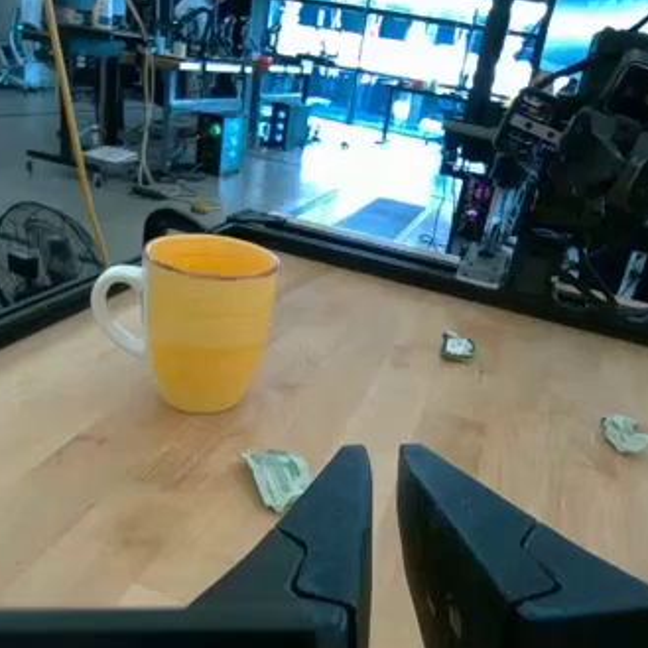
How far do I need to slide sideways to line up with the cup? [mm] Left: 80 mm
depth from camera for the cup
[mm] 376 mm
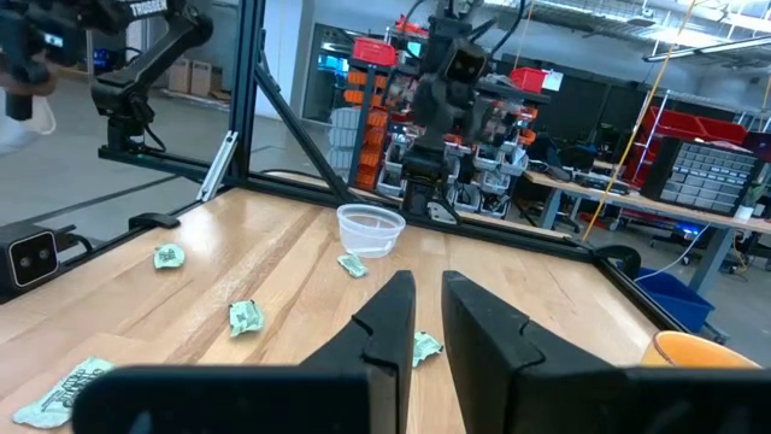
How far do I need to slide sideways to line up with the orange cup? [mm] Right: 221 mm
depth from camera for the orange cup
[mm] 305 mm
